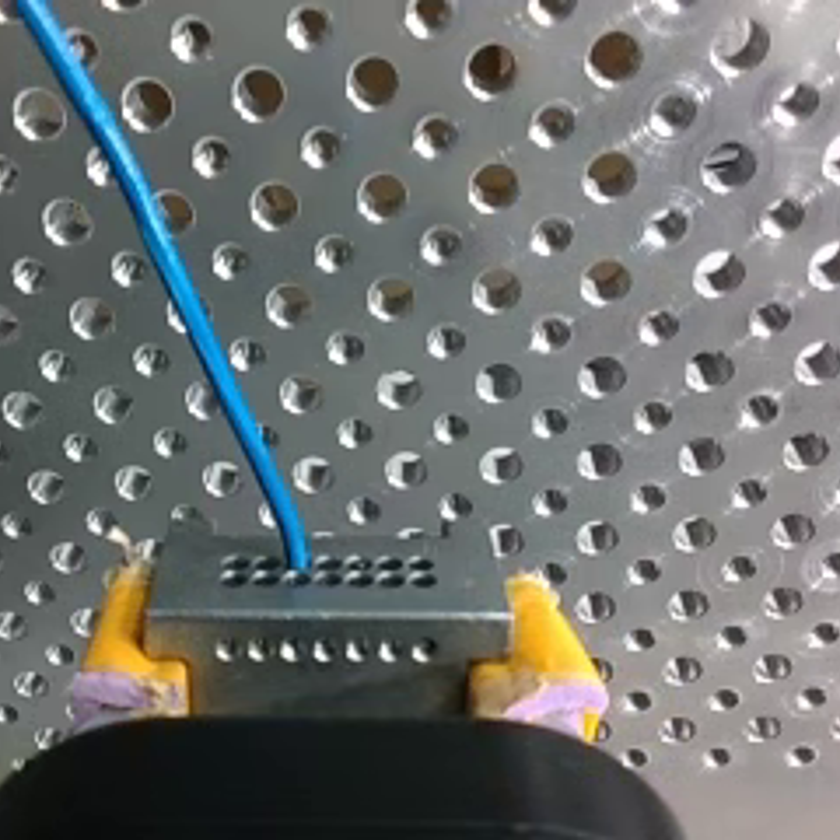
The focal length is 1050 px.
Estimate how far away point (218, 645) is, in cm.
11.6
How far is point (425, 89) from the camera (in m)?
0.180
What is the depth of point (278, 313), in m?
0.208
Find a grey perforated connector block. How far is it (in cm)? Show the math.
Location: (341, 638)
Endpoints: (148, 616), (504, 636)
Apparent size = √((504 - 148)² + (636 - 616)²) = 357 px
Actual size ≈ 3.9 cm
Distance from the camera = focal length · actual size / apparent size = 1050 · 3.9 / 357 = 11.5 cm
